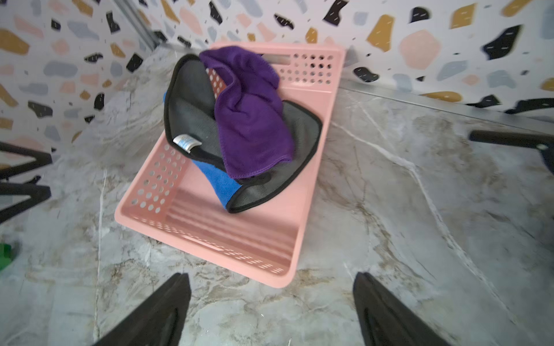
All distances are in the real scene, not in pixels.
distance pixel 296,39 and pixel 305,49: 0.090m
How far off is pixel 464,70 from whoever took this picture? 0.305m
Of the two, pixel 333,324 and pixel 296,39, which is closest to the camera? pixel 333,324
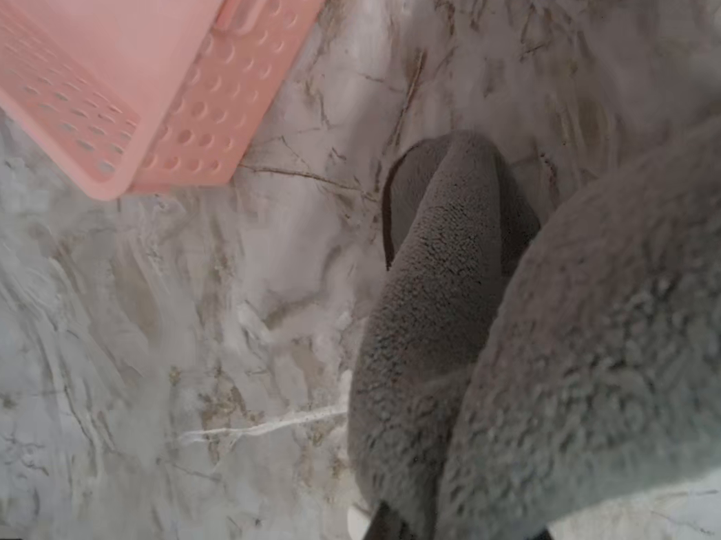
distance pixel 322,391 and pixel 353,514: 0.072m
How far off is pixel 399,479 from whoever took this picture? 0.080m
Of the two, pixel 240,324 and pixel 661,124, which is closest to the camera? pixel 661,124
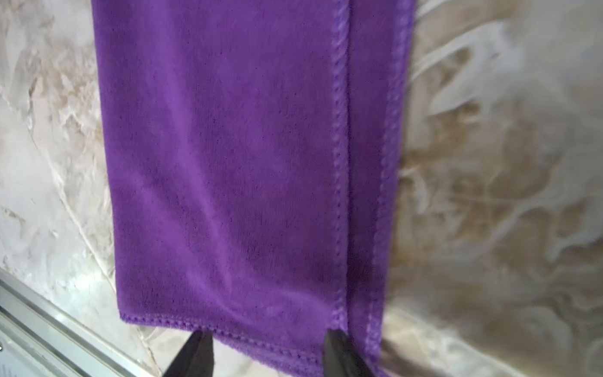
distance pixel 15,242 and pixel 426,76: 0.320m
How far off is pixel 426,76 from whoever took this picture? 0.106m
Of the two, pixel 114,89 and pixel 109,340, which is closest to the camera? pixel 114,89
